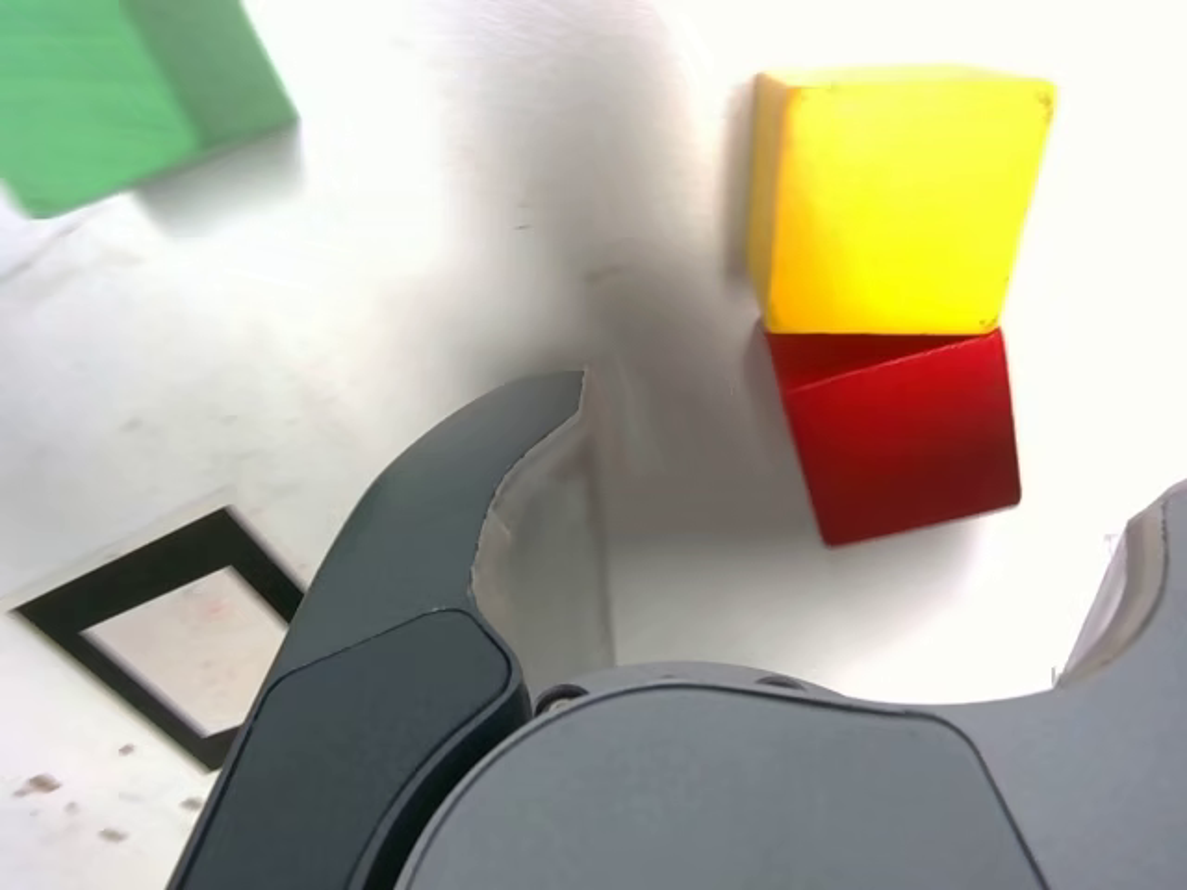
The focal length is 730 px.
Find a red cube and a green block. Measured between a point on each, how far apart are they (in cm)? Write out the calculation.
Red cube: at (900, 418), depth ≈ 13.6 cm
Green block: at (121, 91), depth ≈ 11.9 cm
Difference in the image plane ≈ 14.6 cm
Depth difference = 13.6 − 11.9 = 1.7 cm
Total distance = √(difference in the image plane² + depth difference²) = √(14.6² + 1.7²) = 14.7 cm
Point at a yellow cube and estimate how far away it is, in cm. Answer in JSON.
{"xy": [893, 184], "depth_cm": 11.5}
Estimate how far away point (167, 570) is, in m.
0.23
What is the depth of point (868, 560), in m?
0.20
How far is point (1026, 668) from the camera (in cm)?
21.9
